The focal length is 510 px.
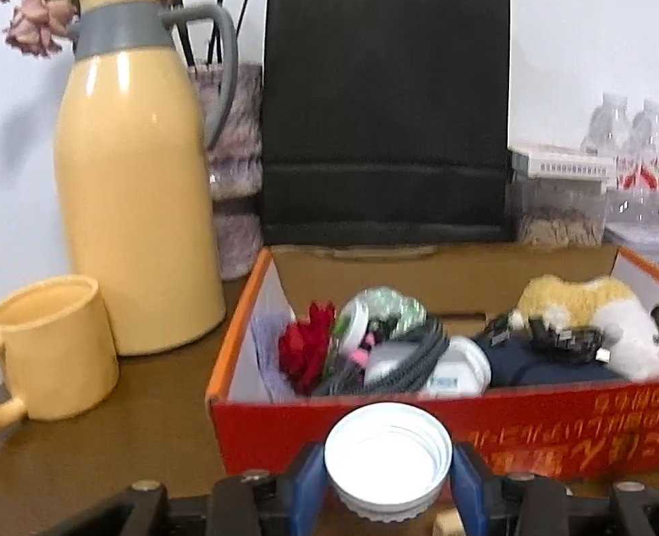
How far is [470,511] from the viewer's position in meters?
0.103

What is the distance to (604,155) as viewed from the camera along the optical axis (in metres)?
0.542

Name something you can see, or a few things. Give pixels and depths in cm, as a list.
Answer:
- white lid (387, 459): 14.2 cm

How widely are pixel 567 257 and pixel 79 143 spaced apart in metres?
0.427

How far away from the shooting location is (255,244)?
0.571 m

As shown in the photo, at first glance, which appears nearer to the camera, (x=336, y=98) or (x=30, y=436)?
(x=30, y=436)

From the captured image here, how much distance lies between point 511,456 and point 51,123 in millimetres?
715

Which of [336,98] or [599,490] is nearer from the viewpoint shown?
[599,490]

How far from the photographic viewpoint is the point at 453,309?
1.451ft

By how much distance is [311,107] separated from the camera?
508 mm

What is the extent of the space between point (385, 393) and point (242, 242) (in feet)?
1.191

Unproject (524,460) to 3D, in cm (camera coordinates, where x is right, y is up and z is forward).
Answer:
(9.6, -9.4, 22.4)

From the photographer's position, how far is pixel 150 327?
400mm

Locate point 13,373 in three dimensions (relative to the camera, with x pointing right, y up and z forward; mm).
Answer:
(-229, -66, 305)

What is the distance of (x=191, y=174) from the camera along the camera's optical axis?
404mm

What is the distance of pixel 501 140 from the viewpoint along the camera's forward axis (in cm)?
48.4

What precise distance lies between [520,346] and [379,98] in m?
0.298

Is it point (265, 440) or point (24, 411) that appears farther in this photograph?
point (24, 411)
